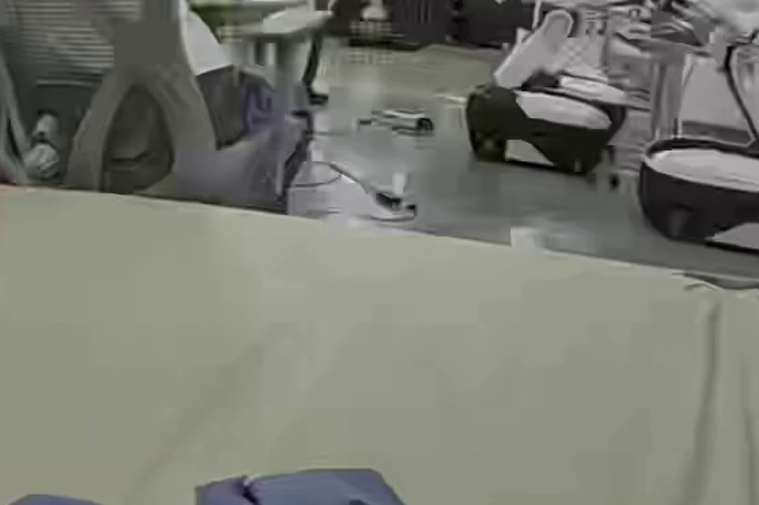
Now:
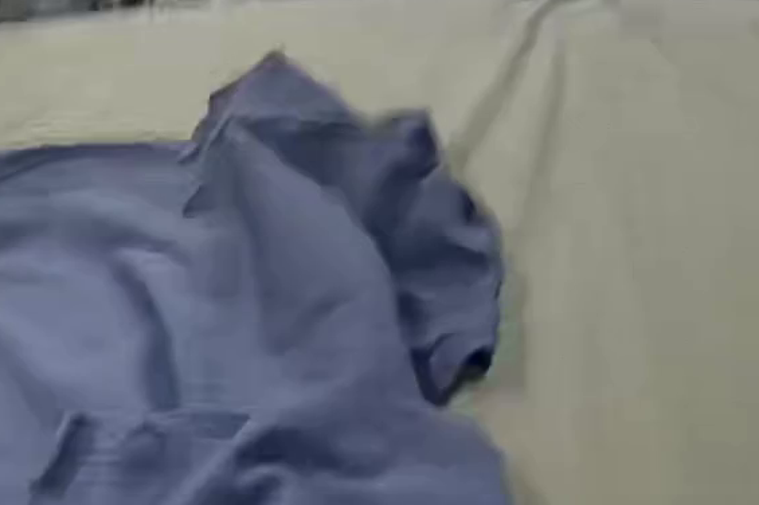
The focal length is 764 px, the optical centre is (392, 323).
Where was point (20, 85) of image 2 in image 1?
[233, 299]
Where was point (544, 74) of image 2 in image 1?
[736, 408]
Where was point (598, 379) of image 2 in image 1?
out of view
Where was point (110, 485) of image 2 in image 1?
out of view
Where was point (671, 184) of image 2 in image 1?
out of view
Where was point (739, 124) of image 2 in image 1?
out of view
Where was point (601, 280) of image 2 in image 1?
out of view
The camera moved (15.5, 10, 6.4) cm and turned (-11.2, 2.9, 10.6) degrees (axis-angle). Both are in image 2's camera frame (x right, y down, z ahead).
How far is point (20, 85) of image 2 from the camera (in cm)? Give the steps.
Match in image 1: (233, 299)
Lens distortion: too large to triangulate
Estimated depth ≈ 69.0 cm
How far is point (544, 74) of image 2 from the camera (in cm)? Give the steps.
Match in image 1: (736, 408)
Lens distortion: too large to triangulate
Estimated depth ≈ 61.1 cm
